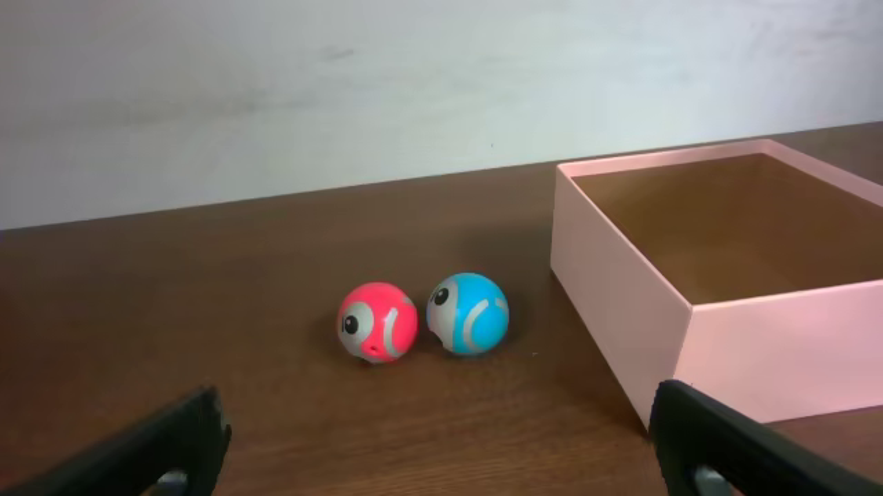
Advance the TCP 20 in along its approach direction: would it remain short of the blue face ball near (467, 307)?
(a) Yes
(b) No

b

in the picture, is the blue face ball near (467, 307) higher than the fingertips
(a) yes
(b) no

a

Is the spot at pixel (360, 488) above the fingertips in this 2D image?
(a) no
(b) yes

a

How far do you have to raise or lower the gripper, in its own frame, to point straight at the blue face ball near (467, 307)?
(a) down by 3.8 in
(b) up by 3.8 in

a

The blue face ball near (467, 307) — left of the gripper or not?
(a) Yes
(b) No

b

